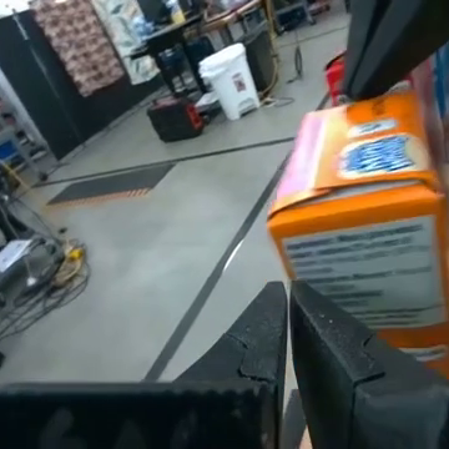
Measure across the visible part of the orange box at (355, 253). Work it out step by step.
Physical span ≈ 3.7 cm
Endpoints: (289, 272), (446, 229)
Span in the image = √((446 − 289)² + (272 − 229)²) = 163 px
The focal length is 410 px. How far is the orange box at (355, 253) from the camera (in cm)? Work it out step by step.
Depth = focal length × physical span ÷ span in the image = 410 × 3.7 ÷ 163 = 9.3 cm
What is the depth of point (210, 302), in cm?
186.1
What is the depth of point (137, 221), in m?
2.844
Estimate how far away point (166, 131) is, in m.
3.939
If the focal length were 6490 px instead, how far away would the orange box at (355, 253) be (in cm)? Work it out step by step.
Depth = focal length × physical span ÷ span in the image = 6490 × 3.7 ÷ 163 = 147.3 cm
